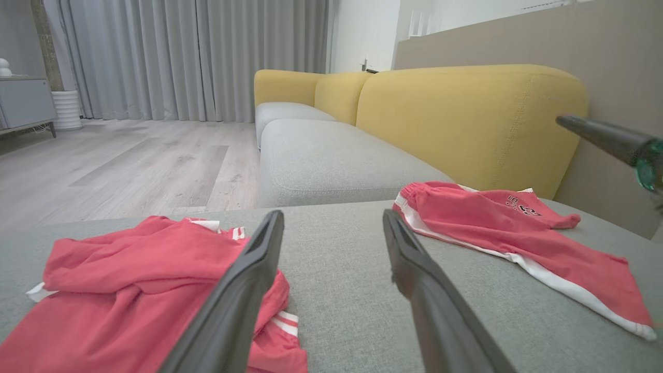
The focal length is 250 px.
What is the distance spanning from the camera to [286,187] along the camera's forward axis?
1.994ft

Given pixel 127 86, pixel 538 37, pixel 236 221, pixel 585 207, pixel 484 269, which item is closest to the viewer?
pixel 484 269

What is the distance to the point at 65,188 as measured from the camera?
3.946ft

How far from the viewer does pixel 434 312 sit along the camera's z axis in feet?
0.232

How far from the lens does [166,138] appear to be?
226.2 cm

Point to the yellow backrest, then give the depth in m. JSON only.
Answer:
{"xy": [465, 113], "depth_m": 0.789}

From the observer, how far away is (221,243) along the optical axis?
0.743 ft

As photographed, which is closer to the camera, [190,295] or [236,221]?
[190,295]

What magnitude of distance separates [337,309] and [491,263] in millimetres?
204

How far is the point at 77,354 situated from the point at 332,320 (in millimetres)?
166

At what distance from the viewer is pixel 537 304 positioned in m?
0.249

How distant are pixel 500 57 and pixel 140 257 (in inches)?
51.70

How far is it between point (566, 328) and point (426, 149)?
0.817m

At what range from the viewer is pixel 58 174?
1349 mm

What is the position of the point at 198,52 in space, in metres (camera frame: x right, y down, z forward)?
(-1.572, -1.714, 2.918)

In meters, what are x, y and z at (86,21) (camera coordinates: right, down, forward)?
(-2.603, -1.874, 2.496)

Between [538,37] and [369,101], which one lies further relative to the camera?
[369,101]

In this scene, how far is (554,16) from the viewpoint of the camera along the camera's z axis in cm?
80.0

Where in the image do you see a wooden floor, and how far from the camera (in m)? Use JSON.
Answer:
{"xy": [129, 166], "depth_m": 1.555}
